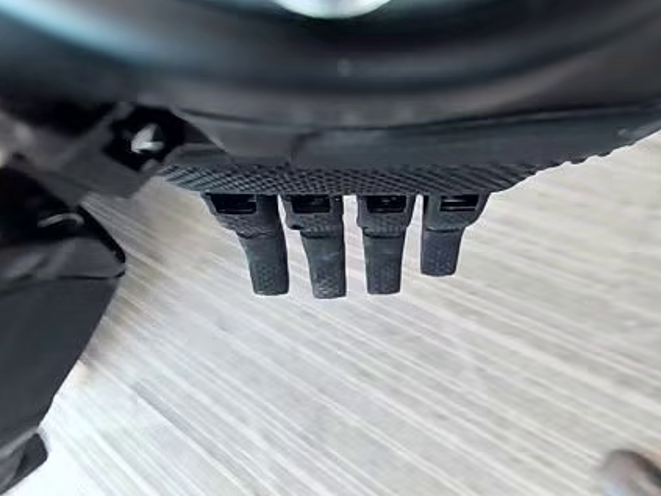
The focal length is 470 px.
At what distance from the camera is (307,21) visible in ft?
0.155

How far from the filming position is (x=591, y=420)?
0.567 metres

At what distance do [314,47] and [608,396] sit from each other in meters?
0.663

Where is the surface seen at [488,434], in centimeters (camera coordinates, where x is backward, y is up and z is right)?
(-62.3, -25.3, 21.5)

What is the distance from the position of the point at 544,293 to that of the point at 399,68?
0.670m

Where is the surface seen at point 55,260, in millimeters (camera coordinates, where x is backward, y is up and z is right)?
(-108, -3, -58)

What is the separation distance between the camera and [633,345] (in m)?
0.571

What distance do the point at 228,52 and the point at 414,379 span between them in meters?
0.701

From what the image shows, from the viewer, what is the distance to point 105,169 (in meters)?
0.051

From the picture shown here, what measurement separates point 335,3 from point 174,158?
0.025 m

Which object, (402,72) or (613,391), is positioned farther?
(613,391)

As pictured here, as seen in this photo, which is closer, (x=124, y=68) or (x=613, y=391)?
(x=124, y=68)

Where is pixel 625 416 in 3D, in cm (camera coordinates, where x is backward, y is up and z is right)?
(-55.0, -21.0, 36.7)

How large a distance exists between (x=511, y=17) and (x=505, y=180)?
33mm

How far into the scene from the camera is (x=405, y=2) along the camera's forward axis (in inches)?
1.89

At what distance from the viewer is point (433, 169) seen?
0.235 ft

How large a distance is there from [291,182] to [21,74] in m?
0.035

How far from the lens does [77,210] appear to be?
11.3 cm

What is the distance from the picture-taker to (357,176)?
73mm

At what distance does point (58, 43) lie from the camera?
0.137 ft
